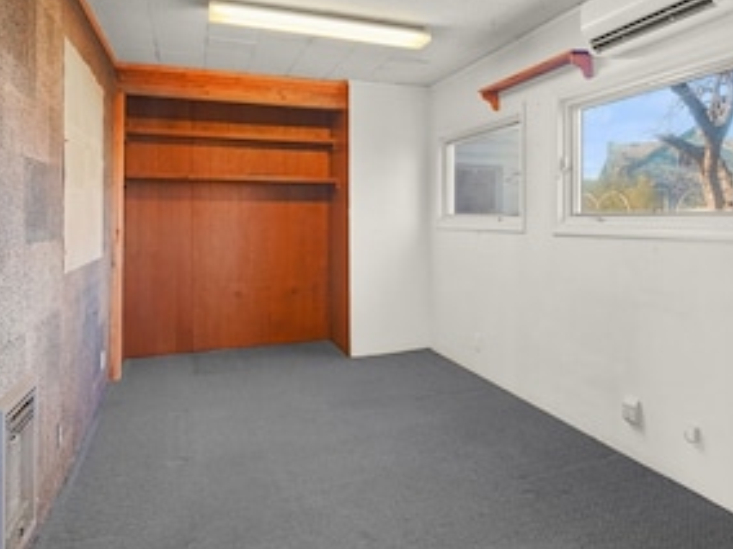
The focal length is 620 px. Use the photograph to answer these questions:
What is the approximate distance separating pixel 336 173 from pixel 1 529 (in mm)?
4001

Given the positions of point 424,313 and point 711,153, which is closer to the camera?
point 711,153

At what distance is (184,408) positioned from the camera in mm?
4189

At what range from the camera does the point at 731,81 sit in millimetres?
2436

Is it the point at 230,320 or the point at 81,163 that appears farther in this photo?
the point at 230,320

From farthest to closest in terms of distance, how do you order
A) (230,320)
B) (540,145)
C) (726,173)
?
(230,320), (540,145), (726,173)

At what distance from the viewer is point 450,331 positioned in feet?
17.0

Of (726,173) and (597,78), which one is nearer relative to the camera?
(726,173)

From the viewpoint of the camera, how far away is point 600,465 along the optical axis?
9.76 ft

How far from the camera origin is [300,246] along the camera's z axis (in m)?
5.96

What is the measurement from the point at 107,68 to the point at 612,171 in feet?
11.3

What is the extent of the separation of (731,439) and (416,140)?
3.73 m

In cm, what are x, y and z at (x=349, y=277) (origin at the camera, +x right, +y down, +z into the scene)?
(-8, -1, 538)

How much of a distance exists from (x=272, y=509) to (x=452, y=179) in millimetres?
3250

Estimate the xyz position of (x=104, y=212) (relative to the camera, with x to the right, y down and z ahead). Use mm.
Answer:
(-1687, -448, 4470)

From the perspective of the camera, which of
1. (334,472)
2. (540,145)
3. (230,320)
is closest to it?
(334,472)

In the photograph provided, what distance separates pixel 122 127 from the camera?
5067 millimetres

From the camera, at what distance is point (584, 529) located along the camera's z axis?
240 centimetres

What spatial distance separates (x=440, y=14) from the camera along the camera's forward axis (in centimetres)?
344

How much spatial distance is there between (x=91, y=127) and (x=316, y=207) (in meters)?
2.43

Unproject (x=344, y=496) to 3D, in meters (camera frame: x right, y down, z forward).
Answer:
(-0.06, 0.94, 2.82)

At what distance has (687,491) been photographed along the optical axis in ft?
8.62

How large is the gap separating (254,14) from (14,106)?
165 centimetres
